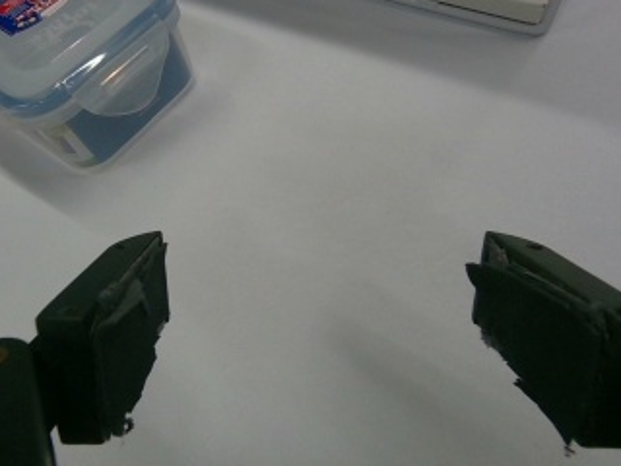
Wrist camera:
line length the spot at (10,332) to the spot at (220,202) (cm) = 10.1
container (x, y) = (57,72)
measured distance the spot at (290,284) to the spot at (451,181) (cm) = 8.0
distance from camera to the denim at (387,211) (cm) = not found
